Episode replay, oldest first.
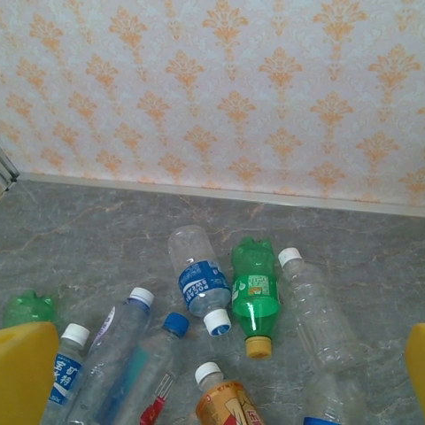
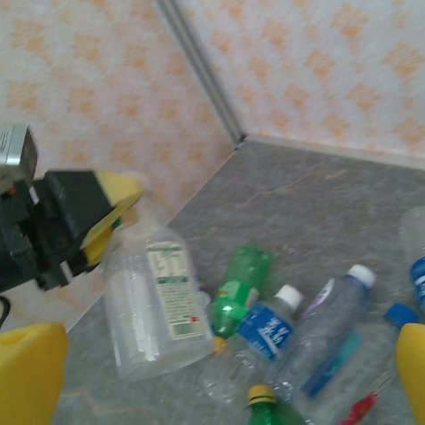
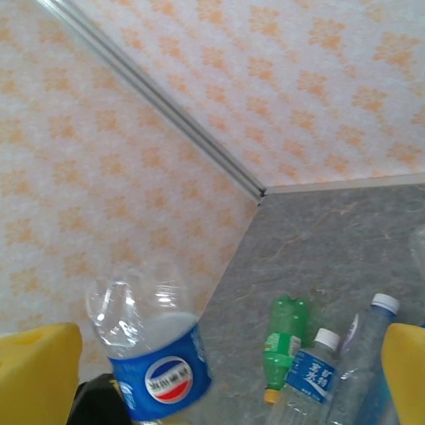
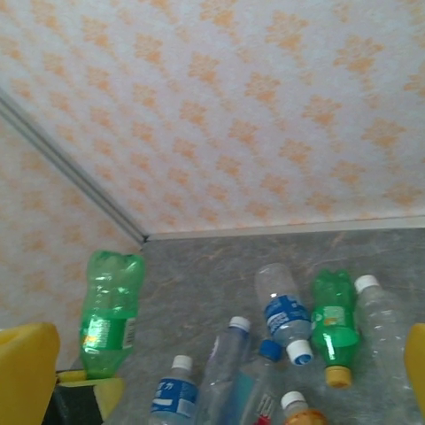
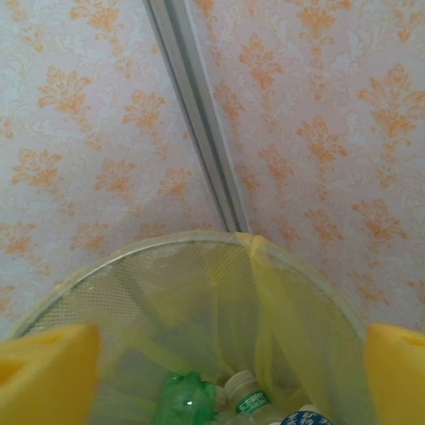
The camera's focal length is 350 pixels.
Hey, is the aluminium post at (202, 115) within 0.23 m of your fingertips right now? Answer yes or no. no
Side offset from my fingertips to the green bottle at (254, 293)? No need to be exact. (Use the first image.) 0.03 m to the right
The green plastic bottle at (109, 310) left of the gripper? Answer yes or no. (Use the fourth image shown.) yes
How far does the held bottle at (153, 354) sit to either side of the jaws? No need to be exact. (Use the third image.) 0.05 m to the left
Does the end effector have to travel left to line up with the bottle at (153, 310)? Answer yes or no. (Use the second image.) yes
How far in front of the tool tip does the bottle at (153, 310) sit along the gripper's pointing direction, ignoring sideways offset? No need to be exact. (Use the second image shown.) approx. 0.11 m
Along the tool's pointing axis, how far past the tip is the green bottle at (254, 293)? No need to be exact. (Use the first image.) approx. 0.27 m
